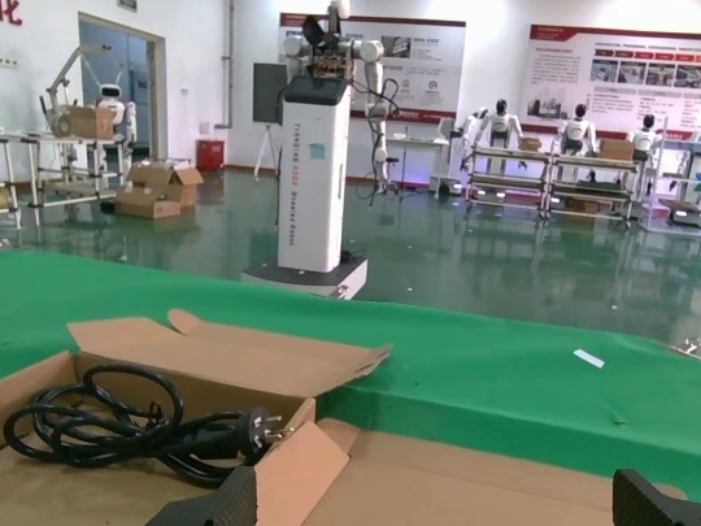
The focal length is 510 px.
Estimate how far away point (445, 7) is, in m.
6.137
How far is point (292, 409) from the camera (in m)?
0.441
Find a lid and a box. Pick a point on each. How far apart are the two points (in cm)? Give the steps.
Lid: at (258, 360), depth ≈ 57.6 cm
Box: at (614, 150), depth ≈ 575.1 cm
Offset in the image plane ≈ 301.4 cm
Depth offset = 575.1 - 57.6 = 517.5 cm
Straight-line distance = √(offset in the image plane² + depth offset²) = √(301.4² + 517.5²) = 598.9 cm
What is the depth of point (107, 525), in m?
0.346
